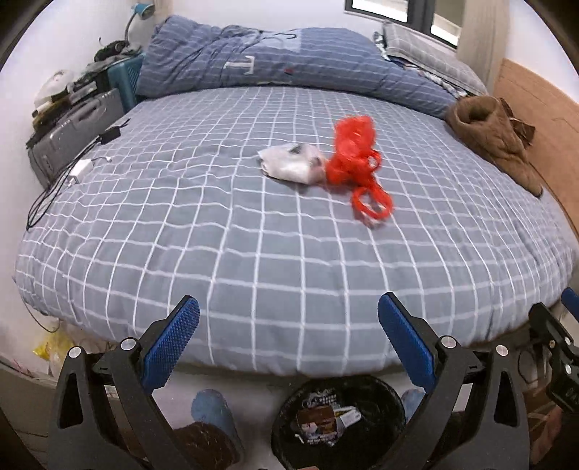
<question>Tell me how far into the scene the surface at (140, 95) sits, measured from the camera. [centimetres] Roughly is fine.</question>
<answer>Somewhere near 71 cm.</answer>
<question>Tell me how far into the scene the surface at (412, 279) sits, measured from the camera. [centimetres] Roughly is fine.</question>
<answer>Somewhere near 24 cm.</answer>
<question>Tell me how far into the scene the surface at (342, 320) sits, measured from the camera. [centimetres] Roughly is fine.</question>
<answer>Somewhere near 22 cm.</answer>
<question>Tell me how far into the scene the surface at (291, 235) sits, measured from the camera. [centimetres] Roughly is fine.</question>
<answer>Somewhere near 27 cm.</answer>
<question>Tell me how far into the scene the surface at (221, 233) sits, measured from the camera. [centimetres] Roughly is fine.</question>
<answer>Somewhere near 26 cm.</answer>
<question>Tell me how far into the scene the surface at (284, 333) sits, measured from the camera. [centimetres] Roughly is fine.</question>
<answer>Somewhere near 21 cm.</answer>
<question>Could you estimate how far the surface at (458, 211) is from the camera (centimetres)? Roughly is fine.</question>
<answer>33 cm from the camera.</answer>
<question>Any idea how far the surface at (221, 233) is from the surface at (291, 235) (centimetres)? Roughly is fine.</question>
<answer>roughly 9 cm</answer>
